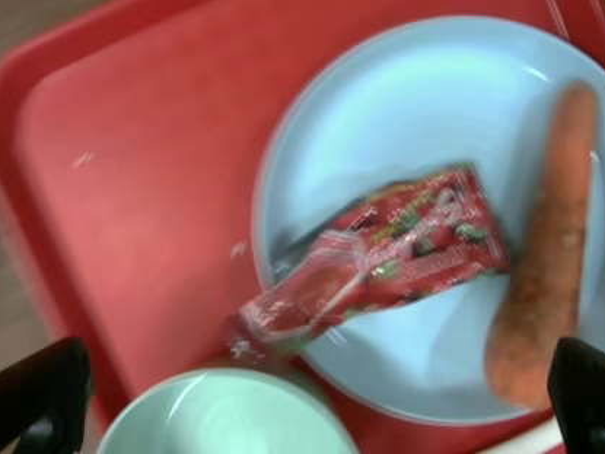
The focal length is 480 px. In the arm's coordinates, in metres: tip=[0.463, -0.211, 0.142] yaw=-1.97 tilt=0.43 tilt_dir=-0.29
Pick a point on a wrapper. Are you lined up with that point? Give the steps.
Wrapper: at (376, 263)
Going straight down, the gripper lands at: (335, 260)
Error right in the picture ≈ 0.019 m
Error up in the picture ≈ -0.003 m
Picture right, in the arm's axes = (cos(yaw), sin(yaw)) = (cos(-1.97), sin(-1.97)) = (-0.389, -0.921)
Picture up, in the arm's axes = (-sin(yaw), cos(yaw)) = (0.921, -0.389)
Move = error right * picture right + error up * picture up = 0.019 * (-0.389, -0.921) + (-0.003) * (0.921, -0.389) = (-0.010, -0.016) m
New position = tip + move = (0.463, -0.211) + (-0.010, -0.016) = (0.453, -0.227) m
Distance to move = sqrt((-0.010)^2 + (-0.016)^2) = 0.019 m
Lined up (within 0.02 m)? 0.019 < 0.02, so yes
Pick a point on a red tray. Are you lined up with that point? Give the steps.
Red tray: at (134, 148)
Going straight down, the gripper lands at: (335, 260)
Error right in the picture ≈ -0.103 m
Error up in the picture ≈ 0.050 m
Picture right, in the arm's axes = (cos(yaw), sin(yaw)) = (cos(-1.97), sin(-1.97)) = (-0.389, -0.921)
Picture up, in the arm's axes = (-sin(yaw), cos(yaw)) = (0.921, -0.389)
Move = error right * picture right + error up * picture up = -0.103 * (-0.389, -0.921) + 0.050 * (0.921, -0.389) = (0.086, 0.075) m
New position = tip + move = (0.463, -0.211) + (0.086, 0.075) = (0.549, -0.136) m
Distance to move = sqrt(0.086^2 + 0.075^2) = 0.114 m
Lined up (within 0.02 m)? 0.114 >= 0.02, so no
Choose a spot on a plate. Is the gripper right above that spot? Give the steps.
Plate: at (442, 102)
Going straight down, the gripper lands at: (335, 260)
Error right in the picture ≈ 0.050 m
Error up in the picture ≈ 0.073 m
Picture right, in the arm's axes = (cos(yaw), sin(yaw)) = (cos(-1.97), sin(-1.97)) = (-0.389, -0.921)
Picture up, in the arm's axes = (-sin(yaw), cos(yaw)) = (0.921, -0.389)
Move = error right * picture right + error up * picture up = 0.050 * (-0.389, -0.921) + 0.073 * (0.921, -0.389) = (0.048, -0.074) m
New position = tip + move = (0.463, -0.211) + (0.048, -0.074) = (0.511, -0.285) m
Distance to move = sqrt(0.048^2 + (-0.074)^2) = 0.088 m
Lined up (within 0.02 m)? 0.088 >= 0.02, so no
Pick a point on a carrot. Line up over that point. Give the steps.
Carrot: at (544, 272)
Going straight down, the gripper lands at: (335, 260)
Error right in the picture ≈ 0.090 m
Error up in the picture ≈ -0.003 m
Picture right, in the arm's axes = (cos(yaw), sin(yaw)) = (cos(-1.97), sin(-1.97)) = (-0.389, -0.921)
Picture up, in the arm's axes = (-sin(yaw), cos(yaw)) = (0.921, -0.389)
Move = error right * picture right + error up * picture up = 0.090 * (-0.389, -0.921) + (-0.003) * (0.921, -0.389) = (-0.038, -0.082) m
New position = tip + move = (0.463, -0.211) + (-0.038, -0.082) = (0.425, -0.293) m
Distance to move = sqrt((-0.038)^2 + (-0.082)^2) = 0.090 m
Lined up before the move (within 0.02 m)? 0.090 >= 0.02, so no
